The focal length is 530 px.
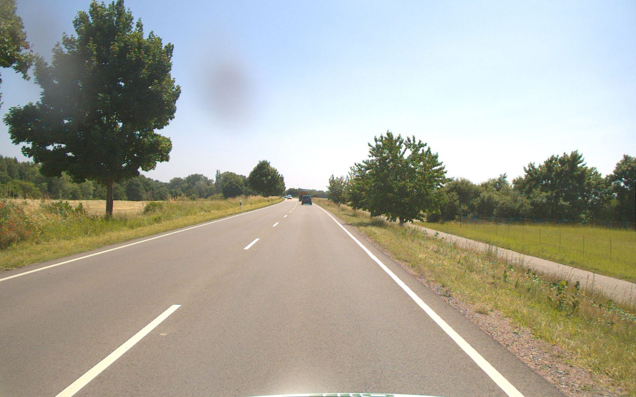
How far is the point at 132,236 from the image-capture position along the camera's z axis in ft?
62.2

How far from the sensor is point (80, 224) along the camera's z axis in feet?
63.8

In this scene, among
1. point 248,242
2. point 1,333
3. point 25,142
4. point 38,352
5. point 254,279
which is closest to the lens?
point 38,352

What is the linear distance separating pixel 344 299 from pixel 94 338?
3.65 m

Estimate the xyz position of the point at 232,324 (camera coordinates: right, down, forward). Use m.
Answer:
(-1.09, 1.48, 6.41)

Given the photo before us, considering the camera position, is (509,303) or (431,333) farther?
(509,303)

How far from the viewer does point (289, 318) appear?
667 cm

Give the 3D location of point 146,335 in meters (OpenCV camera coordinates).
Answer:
(-1.93, 1.46, 5.83)

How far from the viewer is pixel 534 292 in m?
9.83

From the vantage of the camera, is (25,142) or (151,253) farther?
(25,142)

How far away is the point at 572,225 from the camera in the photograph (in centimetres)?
4828

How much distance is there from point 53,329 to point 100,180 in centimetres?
2106

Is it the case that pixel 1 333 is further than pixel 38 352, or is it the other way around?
pixel 1 333

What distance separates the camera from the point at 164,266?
11397 mm

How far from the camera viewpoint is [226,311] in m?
7.18

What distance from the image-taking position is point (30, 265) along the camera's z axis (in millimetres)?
11368

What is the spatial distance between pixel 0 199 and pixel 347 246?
415 inches

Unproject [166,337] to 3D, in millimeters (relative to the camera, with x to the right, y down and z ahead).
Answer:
(-1699, 1475, 5790)

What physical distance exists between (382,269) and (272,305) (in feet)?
14.1

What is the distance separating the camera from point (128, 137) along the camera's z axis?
917 inches

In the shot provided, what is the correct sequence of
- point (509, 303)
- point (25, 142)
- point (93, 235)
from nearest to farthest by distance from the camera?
point (509, 303)
point (93, 235)
point (25, 142)

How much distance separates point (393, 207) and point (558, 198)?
30.8 meters

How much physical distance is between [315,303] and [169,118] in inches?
777
